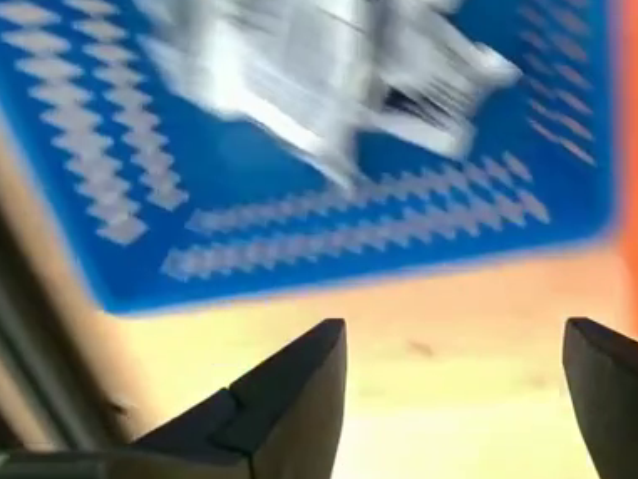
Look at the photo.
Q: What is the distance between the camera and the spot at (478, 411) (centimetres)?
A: About 23.9 cm.
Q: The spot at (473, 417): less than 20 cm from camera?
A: No.
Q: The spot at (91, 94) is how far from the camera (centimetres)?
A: About 16.7 cm.
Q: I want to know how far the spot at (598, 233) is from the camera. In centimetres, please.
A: About 13.1 cm.
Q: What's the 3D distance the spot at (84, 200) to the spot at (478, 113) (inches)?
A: About 4.8 in.
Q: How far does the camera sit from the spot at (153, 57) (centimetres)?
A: About 18.3 cm.
